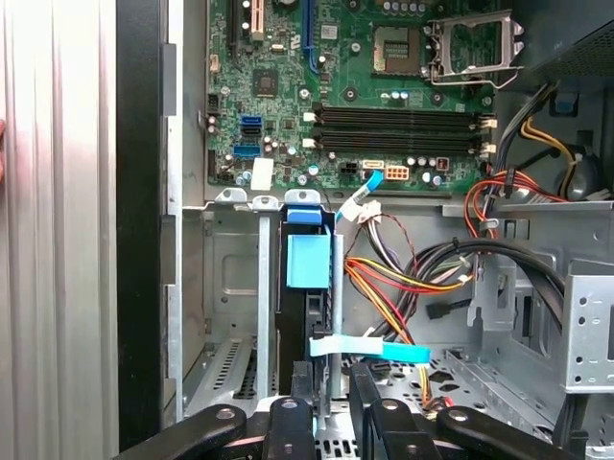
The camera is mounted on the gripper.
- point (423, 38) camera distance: 32.1 centimetres.
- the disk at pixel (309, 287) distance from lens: 18.7 centimetres.
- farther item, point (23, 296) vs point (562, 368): Point (23, 296).
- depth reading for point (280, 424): 9.9 centimetres.
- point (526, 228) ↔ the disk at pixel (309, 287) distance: 21.3 centimetres.
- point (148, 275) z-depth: 16.7 centimetres.
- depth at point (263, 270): 18.9 centimetres.
